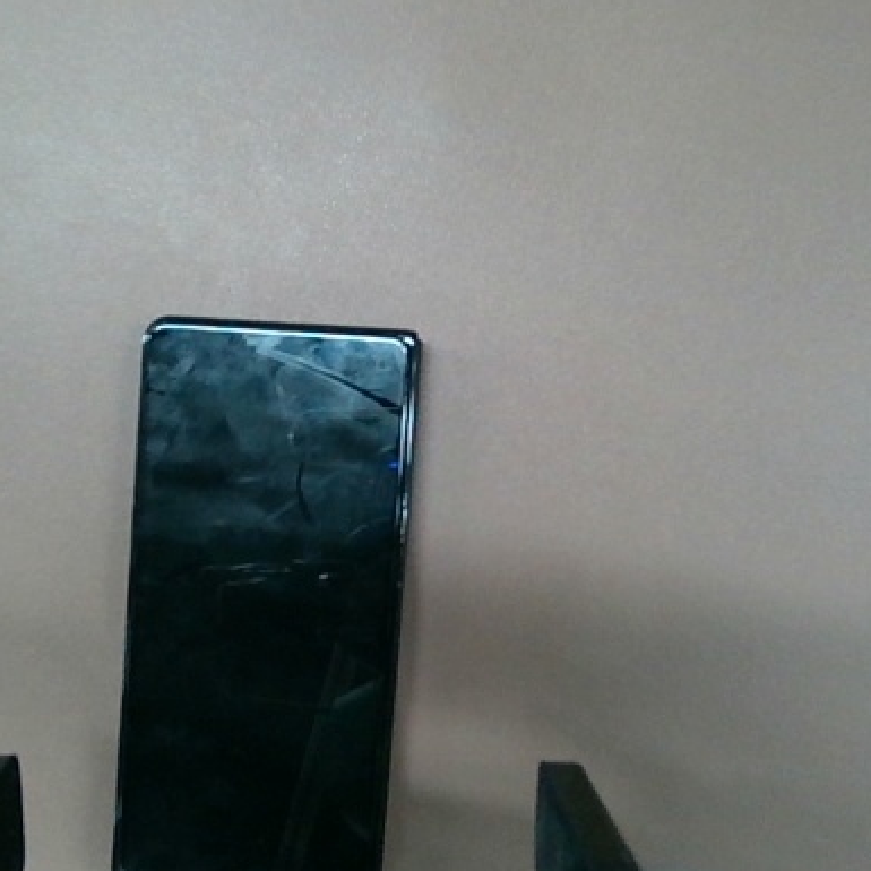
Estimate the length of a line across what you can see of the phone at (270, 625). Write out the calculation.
Actual size ≈ 7.2 cm
Edge pixels: (128, 616), (397, 633)
Size in the image = sqrt((397 - 128)^2 + (633 - 616)^2) = 270 px
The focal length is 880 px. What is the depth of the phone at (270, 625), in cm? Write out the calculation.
Depth = focal length * actual size / size in the image = 880 * 7.2 / 270 = 23.5 cm
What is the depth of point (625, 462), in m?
0.23
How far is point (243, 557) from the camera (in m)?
0.23
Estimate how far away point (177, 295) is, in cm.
23.5
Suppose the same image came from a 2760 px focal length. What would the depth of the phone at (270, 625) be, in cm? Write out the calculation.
Depth = focal length * actual size / size in the image = 2760 * 7.2 / 270 = 73.6 cm
